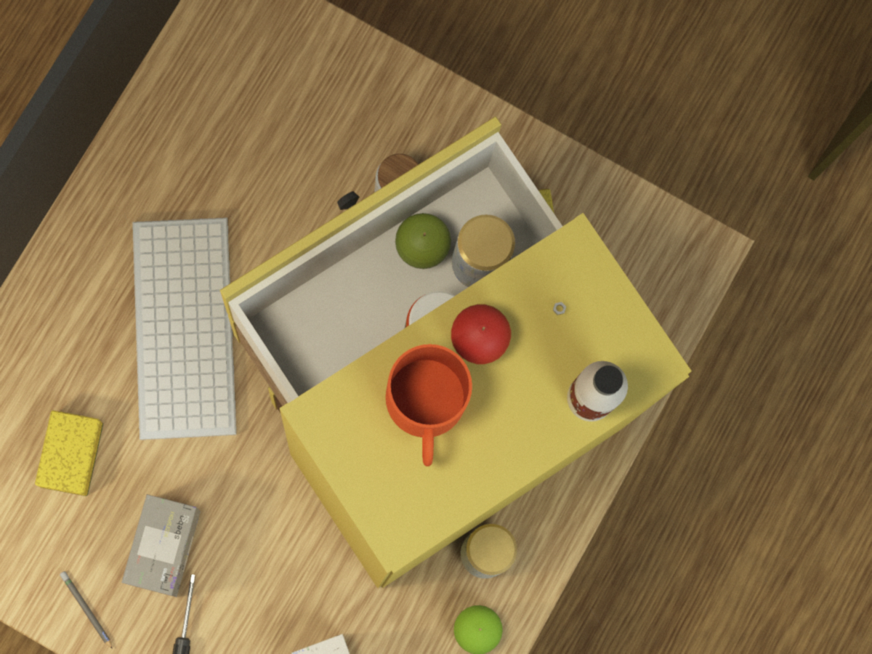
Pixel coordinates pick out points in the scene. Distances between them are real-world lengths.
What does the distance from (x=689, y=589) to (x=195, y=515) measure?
4.040 feet

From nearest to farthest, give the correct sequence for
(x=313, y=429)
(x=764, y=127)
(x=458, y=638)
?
(x=313, y=429) < (x=458, y=638) < (x=764, y=127)

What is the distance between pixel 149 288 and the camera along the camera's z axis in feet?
8.401

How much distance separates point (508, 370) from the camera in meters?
2.082

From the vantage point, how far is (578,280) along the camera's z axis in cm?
210.3

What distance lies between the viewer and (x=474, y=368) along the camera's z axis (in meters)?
2.080

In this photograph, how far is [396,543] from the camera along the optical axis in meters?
2.043

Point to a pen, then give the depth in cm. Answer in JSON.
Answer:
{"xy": [86, 608], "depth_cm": 249.1}

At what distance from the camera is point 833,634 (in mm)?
3394

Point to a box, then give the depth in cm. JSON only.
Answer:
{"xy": [161, 546], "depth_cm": 244.4}

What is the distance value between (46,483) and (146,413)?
16.2cm

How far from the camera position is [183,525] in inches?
96.44

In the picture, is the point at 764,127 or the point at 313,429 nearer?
the point at 313,429

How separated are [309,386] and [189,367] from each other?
369 mm

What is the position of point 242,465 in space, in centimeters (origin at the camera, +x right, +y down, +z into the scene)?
(-26.3, 18.8, 254.3)

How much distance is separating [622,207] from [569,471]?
0.381 m

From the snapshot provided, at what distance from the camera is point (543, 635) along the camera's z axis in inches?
132.55

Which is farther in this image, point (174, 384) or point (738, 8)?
point (738, 8)

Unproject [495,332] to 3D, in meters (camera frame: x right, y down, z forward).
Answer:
(0.065, 0.006, 2.029)
